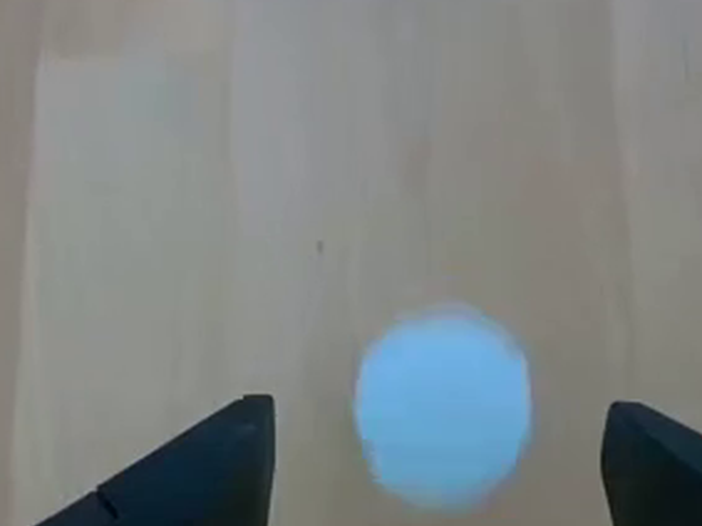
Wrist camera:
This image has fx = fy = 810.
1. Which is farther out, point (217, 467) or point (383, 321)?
Point (383, 321).
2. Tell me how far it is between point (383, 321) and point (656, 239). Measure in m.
0.067 m.
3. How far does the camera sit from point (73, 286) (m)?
0.185 m.
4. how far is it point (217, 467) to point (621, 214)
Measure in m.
0.136 m.
